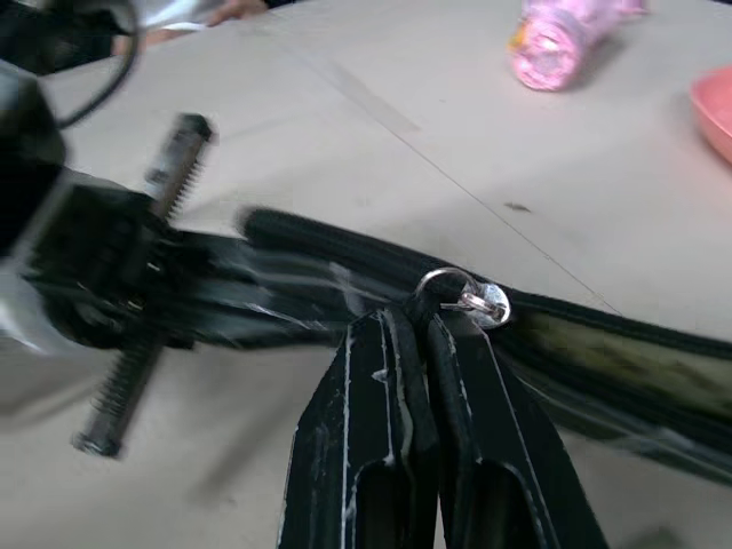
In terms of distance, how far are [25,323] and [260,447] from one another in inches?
4.03

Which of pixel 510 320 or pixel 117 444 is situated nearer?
pixel 510 320

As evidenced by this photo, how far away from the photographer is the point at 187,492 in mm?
185

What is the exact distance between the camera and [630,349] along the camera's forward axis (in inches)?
3.78

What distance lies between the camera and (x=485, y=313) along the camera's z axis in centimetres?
9.6

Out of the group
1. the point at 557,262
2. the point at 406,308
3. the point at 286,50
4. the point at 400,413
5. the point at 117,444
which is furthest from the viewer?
the point at 286,50

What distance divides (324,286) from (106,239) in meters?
0.075

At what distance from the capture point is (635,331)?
0.095m

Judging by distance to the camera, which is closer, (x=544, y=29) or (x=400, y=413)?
(x=400, y=413)

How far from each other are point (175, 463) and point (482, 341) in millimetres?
168

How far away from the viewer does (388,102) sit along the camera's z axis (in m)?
0.375

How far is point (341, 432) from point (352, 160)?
284 mm

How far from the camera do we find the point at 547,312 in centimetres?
9.9

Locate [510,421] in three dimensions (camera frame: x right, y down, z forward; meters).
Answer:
(0.021, 0.020, 0.062)

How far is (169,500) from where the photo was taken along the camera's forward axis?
0.183m

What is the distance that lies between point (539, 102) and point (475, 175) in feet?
0.350

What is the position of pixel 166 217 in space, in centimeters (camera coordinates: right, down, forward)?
(-6.5, -1.9, 15.4)

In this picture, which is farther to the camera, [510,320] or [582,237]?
[582,237]

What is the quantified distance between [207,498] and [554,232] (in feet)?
0.734

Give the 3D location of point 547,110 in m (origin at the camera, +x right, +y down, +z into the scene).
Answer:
(0.145, -0.125, 0.344)

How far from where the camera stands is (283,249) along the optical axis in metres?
0.113

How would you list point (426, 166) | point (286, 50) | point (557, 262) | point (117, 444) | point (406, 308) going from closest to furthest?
point (406, 308), point (117, 444), point (557, 262), point (426, 166), point (286, 50)

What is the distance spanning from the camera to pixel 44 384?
0.225m
